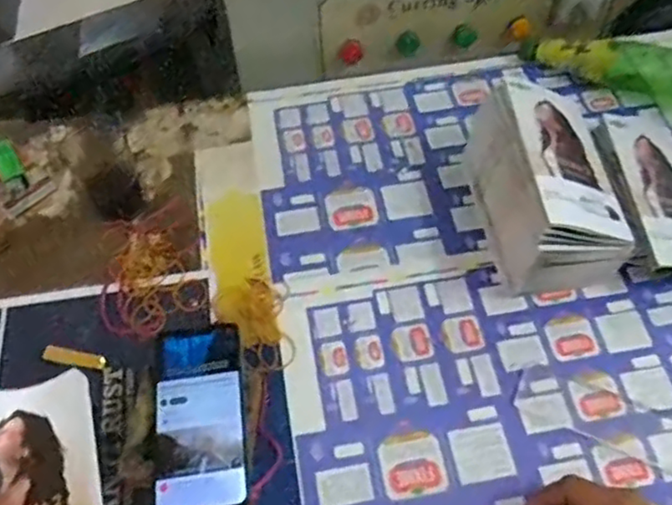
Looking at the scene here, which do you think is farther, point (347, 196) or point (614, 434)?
point (347, 196)

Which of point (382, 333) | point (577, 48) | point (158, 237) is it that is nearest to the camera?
point (382, 333)

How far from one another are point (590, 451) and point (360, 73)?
1.730 ft

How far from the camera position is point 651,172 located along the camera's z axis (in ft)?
2.17

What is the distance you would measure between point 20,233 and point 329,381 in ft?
1.21

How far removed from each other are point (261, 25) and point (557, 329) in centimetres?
48.9

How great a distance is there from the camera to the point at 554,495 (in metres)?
0.49

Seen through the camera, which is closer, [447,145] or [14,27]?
[447,145]

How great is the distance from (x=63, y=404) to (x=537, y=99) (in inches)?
20.52

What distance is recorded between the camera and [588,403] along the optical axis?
0.58m

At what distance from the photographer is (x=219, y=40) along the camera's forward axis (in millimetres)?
804

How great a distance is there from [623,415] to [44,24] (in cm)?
97.3

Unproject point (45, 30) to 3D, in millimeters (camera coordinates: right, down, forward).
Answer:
(-450, -344, 1009)

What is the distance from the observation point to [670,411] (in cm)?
57.6

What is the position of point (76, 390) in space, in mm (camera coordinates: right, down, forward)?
(-218, 116, 547)

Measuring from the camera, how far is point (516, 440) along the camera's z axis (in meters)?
0.57

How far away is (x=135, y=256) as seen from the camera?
67.6cm

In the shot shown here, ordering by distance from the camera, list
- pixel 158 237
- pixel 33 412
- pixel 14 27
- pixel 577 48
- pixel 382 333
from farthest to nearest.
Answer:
pixel 14 27
pixel 577 48
pixel 158 237
pixel 382 333
pixel 33 412

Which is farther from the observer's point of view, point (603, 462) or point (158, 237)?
point (158, 237)

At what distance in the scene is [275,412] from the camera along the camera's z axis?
57.8 cm

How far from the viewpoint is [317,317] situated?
2.092 ft

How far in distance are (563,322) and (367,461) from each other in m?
0.23

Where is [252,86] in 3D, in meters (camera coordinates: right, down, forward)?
(-0.107, -0.212, 0.834)
